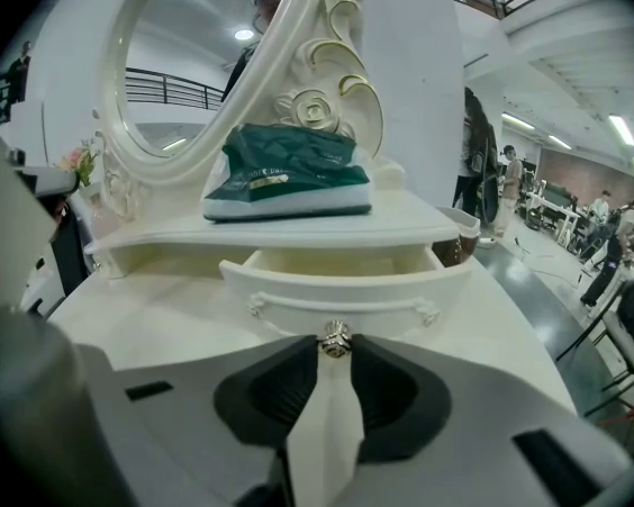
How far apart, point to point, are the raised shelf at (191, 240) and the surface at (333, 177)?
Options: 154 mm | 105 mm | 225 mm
154 mm
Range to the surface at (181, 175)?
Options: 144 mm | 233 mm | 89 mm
233 mm
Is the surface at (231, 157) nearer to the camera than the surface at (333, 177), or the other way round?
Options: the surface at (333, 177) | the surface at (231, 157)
the surface at (333, 177)
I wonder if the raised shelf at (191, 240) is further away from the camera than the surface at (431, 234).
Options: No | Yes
Yes
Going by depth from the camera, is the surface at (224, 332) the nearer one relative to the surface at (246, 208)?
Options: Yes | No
No
